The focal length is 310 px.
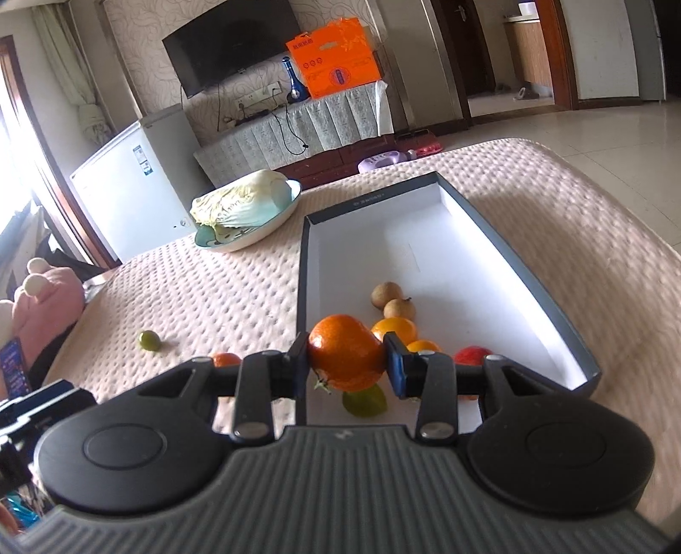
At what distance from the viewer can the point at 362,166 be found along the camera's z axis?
1.666 metres

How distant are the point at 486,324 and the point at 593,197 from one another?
9.05 inches

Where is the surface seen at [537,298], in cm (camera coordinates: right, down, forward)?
(13.1, 2.5, 18.6)

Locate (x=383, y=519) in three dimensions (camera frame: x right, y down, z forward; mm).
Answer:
(6, 38, 35)

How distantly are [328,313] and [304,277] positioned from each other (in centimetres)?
4.0

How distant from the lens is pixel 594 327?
0.577ft

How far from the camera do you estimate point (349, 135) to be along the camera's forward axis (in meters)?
1.662

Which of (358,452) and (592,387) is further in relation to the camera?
(592,387)

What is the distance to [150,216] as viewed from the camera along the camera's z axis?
5.716ft

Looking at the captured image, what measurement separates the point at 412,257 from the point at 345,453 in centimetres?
27.5

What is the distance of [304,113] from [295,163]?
306 millimetres

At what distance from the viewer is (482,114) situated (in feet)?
6.766

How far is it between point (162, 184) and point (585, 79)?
3088 millimetres

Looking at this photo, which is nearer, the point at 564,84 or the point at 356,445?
the point at 356,445

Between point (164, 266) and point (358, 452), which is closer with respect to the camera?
point (358, 452)

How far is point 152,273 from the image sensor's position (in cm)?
53.2

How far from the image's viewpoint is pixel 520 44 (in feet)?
7.184

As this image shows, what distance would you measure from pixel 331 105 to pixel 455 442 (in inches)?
68.27

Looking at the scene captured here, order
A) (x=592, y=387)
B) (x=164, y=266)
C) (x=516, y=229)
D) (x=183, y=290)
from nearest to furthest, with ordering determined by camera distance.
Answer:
1. (x=592, y=387)
2. (x=516, y=229)
3. (x=183, y=290)
4. (x=164, y=266)

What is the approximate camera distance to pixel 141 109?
1860mm

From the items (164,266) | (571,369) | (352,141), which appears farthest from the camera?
(352,141)

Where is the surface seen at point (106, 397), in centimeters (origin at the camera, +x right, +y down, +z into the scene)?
(-30.5, 17.3, 29.0)

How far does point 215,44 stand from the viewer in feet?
5.218
